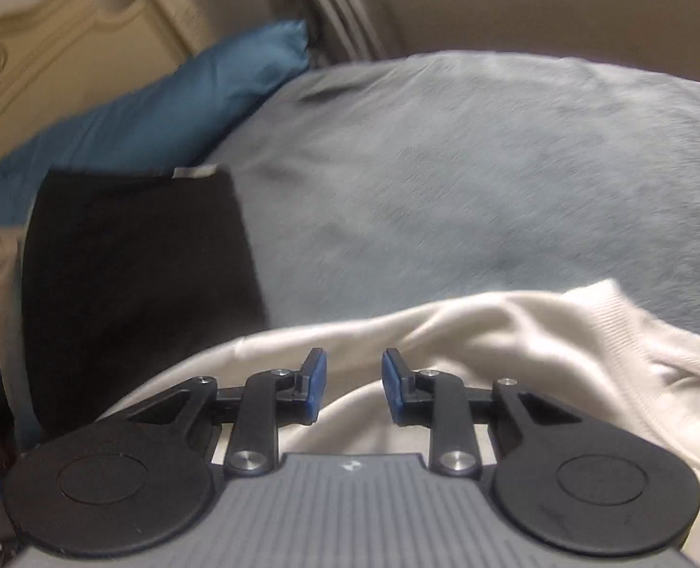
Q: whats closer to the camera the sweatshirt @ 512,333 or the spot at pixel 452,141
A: the sweatshirt @ 512,333
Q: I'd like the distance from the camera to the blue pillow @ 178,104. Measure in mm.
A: 566 mm
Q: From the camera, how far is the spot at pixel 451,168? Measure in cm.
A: 27.0 cm
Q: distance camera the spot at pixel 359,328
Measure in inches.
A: 5.8 in
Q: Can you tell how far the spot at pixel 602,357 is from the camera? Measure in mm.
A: 115 mm
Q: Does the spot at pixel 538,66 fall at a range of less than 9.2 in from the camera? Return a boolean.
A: false
